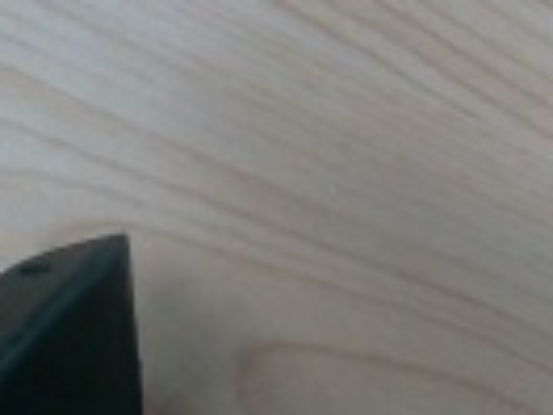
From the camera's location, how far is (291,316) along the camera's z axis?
108mm

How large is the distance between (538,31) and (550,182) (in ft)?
0.082

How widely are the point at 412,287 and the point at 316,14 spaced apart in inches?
1.77

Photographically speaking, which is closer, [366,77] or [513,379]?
[513,379]

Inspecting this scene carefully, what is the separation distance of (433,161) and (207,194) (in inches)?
1.15

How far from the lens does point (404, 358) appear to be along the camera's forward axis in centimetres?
10.3

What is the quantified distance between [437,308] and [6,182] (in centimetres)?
5.8

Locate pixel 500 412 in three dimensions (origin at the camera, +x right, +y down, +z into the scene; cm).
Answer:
(2.5, 2.3, 9.9)

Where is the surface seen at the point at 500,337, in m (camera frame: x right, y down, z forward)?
(0.026, 0.015, 0.103)

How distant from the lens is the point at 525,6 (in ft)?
0.420

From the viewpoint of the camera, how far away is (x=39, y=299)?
7.8cm

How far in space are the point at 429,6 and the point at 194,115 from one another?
3.7 cm

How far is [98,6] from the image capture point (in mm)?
137

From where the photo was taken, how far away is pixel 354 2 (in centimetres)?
13.2

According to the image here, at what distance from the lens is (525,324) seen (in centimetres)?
10.3

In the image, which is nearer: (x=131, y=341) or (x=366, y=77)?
(x=131, y=341)

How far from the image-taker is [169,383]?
0.347 ft

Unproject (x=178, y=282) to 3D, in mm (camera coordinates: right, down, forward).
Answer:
(-11, 9, 112)

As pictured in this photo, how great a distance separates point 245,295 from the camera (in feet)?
0.361

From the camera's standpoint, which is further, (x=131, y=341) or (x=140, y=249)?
(x=140, y=249)
